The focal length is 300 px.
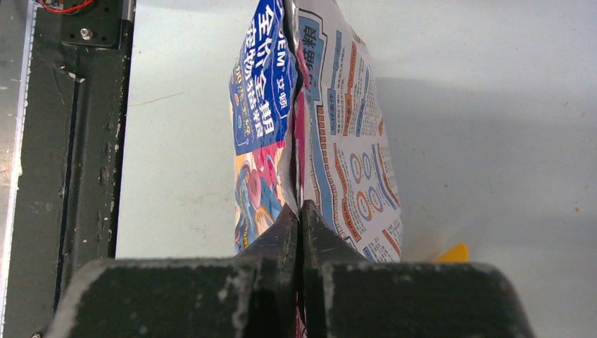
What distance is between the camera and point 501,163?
1.477 ft

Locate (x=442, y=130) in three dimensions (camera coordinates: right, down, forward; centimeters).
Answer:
(20.8, -5.7, 44.5)

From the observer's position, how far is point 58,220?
1.279 feet

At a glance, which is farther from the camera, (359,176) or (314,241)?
(359,176)

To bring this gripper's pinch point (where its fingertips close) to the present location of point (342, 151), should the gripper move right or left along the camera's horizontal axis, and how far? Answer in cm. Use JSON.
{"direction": "right", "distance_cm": 3.0}

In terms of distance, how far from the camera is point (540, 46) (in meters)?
0.465

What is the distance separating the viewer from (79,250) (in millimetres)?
392

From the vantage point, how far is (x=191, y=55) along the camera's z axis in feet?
1.375

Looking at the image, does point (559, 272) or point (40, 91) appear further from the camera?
point (559, 272)

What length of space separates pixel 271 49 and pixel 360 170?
12.1cm

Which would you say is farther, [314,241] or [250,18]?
[250,18]

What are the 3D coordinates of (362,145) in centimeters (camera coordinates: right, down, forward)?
(5.3, -2.0, 26.0)

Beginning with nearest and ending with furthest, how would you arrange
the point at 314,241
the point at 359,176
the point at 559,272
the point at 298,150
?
1. the point at 314,241
2. the point at 298,150
3. the point at 359,176
4. the point at 559,272

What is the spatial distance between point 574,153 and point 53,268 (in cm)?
75.9

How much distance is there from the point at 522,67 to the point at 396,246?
1.310 ft

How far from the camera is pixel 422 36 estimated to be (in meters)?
0.449

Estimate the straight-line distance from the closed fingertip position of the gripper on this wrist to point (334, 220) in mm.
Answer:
47

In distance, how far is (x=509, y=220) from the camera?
44.7 centimetres

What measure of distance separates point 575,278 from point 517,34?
381 mm

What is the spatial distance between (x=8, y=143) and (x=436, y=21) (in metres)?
0.618

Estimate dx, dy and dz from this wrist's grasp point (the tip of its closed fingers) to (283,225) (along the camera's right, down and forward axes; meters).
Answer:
(-0.005, 0.002, -0.043)

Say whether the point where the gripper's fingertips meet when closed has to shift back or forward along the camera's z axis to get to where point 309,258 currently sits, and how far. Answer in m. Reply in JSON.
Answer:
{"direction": "back", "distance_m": 0.069}

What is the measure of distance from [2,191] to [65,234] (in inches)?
3.78

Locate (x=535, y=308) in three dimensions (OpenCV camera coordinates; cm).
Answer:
(34.7, 20.6, 44.5)

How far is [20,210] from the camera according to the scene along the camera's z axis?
1.269 ft

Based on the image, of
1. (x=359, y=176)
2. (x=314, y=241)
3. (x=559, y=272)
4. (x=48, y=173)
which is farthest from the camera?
(x=559, y=272)

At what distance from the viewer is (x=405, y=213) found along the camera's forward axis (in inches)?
17.07
